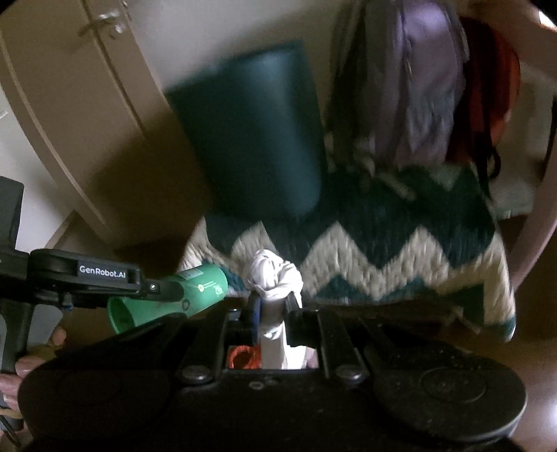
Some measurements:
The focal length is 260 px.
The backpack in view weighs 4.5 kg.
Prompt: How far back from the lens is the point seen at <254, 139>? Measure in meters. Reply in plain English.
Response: Depth: 0.354 m.

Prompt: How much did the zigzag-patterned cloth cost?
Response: Can't tell from the photo.

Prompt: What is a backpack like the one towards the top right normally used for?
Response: It is normally used for carrying belongings on your back.

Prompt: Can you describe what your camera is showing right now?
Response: Your dark gripper is in the foreground near a crumpled white item and a green cylindrical object, with a zigzag-patterned cloth, a dark teal box-like object and bags behind them.

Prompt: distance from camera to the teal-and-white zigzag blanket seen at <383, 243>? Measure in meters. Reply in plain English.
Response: Around 0.380 m.

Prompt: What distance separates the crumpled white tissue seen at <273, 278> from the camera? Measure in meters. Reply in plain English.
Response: The crumpled white tissue seen at <273, 278> sits about 0.131 m away.

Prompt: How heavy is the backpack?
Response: The backpack weighs 4.5 kg.

